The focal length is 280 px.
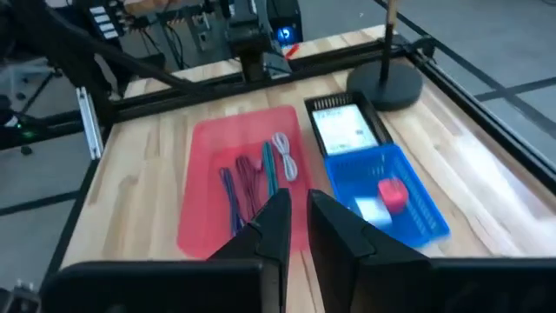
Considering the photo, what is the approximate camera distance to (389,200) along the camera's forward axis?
0.38 m

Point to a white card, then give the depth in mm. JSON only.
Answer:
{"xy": [347, 129], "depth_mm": 481}

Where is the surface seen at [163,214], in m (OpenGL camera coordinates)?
(-0.185, -0.098, -0.465)

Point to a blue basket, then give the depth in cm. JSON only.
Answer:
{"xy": [426, 209], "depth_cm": 36.0}

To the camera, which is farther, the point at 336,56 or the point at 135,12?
the point at 135,12

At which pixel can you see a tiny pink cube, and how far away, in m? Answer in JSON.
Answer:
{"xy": [393, 193], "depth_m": 0.381}

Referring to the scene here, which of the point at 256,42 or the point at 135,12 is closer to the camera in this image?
the point at 256,42

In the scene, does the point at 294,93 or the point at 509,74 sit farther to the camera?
the point at 509,74

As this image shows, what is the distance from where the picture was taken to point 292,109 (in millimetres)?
510

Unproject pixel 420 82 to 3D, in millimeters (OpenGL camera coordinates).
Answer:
(288, 144, -560)

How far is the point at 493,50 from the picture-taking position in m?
2.07

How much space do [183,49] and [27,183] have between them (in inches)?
53.46

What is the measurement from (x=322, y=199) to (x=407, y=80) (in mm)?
564

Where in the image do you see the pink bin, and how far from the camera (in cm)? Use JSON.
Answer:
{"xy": [204, 174], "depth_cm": 49.5}

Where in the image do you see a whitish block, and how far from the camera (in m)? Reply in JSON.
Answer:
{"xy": [370, 207], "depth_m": 0.376}

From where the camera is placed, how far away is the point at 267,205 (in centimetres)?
8.9

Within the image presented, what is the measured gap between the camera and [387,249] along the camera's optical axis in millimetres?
63

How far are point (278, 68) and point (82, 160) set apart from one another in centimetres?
182.4

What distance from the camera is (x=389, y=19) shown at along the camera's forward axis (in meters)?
0.49

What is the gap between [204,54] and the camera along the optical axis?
1.66 m

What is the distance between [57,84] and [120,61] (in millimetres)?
2930

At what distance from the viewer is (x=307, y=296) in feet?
1.14
